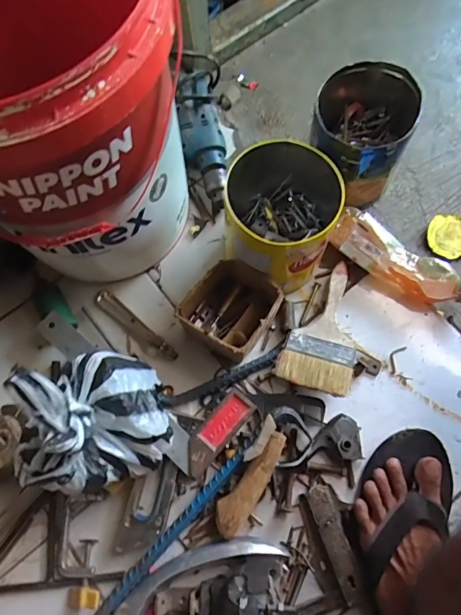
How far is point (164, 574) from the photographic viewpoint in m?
0.510

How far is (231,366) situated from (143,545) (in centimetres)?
24.9

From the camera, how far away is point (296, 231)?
619 mm

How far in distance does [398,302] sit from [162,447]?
39.5cm

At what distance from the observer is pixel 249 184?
61.5 centimetres

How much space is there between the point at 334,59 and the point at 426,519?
2.796 feet

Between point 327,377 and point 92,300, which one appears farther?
point 92,300

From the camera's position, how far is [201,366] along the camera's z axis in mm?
631

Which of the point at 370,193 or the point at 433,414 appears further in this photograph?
the point at 370,193

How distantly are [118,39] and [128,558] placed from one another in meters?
0.555

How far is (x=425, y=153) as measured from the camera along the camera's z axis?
71.9 centimetres

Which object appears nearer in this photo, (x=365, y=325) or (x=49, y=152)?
(x=49, y=152)

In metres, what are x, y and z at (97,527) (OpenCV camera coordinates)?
(-0.168, 0.279, 0.536)

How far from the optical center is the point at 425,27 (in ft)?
2.631

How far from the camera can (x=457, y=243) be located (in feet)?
2.205

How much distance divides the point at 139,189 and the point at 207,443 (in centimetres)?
32.4

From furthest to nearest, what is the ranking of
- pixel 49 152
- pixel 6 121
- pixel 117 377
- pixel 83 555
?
1. pixel 83 555
2. pixel 117 377
3. pixel 49 152
4. pixel 6 121

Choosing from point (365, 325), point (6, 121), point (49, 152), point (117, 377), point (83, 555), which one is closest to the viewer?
point (6, 121)

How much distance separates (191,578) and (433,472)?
0.329 meters

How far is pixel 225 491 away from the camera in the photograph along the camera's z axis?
1.770 ft

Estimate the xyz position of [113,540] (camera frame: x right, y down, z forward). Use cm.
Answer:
(-14.6, 29.0, 52.7)

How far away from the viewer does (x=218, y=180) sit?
2.178ft

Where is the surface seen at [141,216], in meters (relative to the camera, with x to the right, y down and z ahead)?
(-0.110, -0.113, 0.524)
